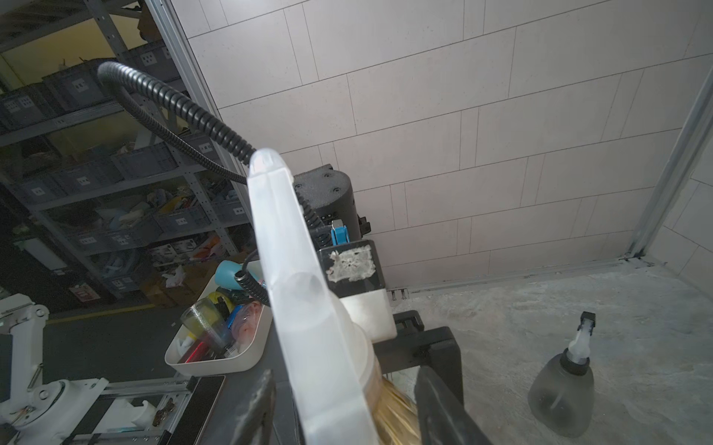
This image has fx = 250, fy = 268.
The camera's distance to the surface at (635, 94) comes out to 518 mm.
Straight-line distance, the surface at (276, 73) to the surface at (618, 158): 808 mm.
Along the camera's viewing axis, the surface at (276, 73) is 533 mm out.
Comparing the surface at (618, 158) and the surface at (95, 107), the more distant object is the surface at (95, 107).
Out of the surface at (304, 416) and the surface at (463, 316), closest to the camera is the surface at (304, 416).
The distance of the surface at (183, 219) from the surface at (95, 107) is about 826 mm.
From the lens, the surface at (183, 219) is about 2046 mm away.
